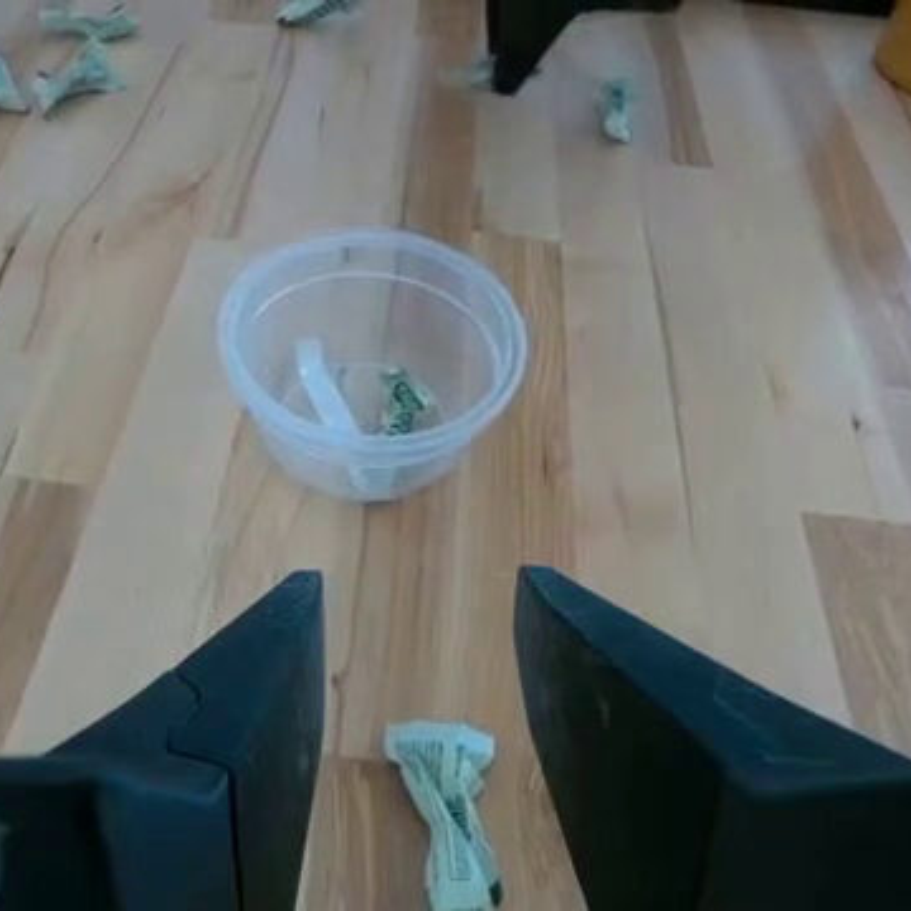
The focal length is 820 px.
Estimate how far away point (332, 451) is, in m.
0.259
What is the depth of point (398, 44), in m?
0.512
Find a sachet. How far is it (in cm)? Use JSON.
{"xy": [446, 803], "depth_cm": 23.7}
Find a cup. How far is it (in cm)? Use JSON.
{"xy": [370, 360], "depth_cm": 34.8}
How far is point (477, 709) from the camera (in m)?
0.259
